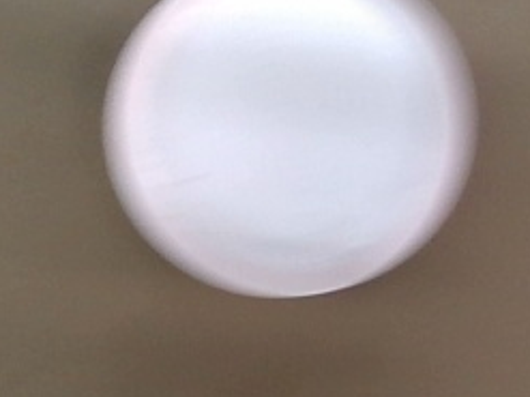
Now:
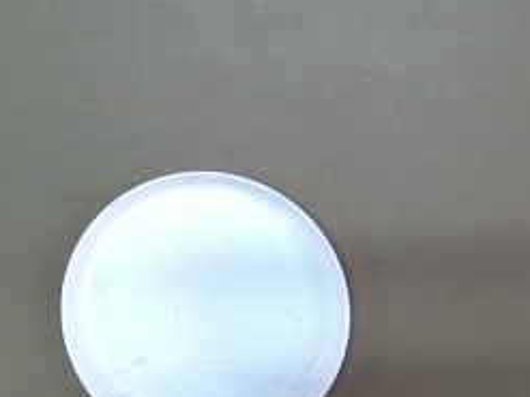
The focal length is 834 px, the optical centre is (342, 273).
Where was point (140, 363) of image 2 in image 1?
[196, 180]
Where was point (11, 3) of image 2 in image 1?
out of view
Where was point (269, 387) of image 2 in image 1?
[343, 229]
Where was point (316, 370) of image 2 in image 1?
[404, 219]
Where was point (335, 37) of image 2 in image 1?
out of view
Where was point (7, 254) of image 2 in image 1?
[47, 17]
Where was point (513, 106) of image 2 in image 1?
out of view
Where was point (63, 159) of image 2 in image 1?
out of view
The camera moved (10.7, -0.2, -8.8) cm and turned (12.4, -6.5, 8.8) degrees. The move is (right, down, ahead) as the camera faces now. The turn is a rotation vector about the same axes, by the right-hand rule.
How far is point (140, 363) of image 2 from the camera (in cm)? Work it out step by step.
Same point in image 1: (196, 180)
Lens distortion: small
Corrected for the turn = (196, 180) rotated by (-12.4, 6.5, -8.8) degrees = (293, 377)
Shift in x = 293 - 140 = 153 px
Pixels from centre = 293 - 342 = -49 px
Depth = (focal length × move right - pixels from centre × move ahead) / shift = (834 × 10.7 - (-49) × (-8.8)) / 153 = (8923.8 - 431.2) / 153 = 8492.6 / 153 = 55.5 cm
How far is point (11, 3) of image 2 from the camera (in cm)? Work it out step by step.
Same point in image 1: out of view, so can't triangulate
Depth by eye ≈ 51.5 cm
